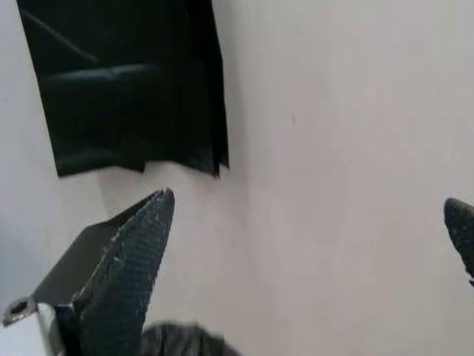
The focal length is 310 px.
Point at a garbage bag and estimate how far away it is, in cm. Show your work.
Pixel: (122, 34)
Edges: (35, 69), (222, 67)
Size in the image = √((222 − 35)² + (69 − 67)²) = 187 px
Physical size ≈ 27.0 cm
Depth = focal length × physical size / size in the image = 310 × 27.0 / 187 = 44.8 cm
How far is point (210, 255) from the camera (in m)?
0.574
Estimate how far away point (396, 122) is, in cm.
46.5
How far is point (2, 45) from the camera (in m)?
0.512
